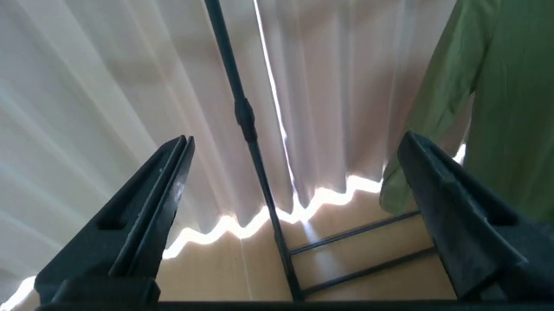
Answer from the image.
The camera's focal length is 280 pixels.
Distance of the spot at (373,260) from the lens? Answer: 103.6 cm or so.
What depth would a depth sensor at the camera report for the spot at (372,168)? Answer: I'd estimate 108.3 cm.
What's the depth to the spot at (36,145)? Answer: Approximately 69.1 cm.
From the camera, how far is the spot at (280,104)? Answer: Its depth is about 78.4 cm.
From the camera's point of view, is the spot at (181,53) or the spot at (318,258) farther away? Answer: The spot at (318,258) is deeper.
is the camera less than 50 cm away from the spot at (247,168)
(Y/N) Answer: N.
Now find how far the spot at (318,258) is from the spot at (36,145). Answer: Straight line: 94.4 cm.
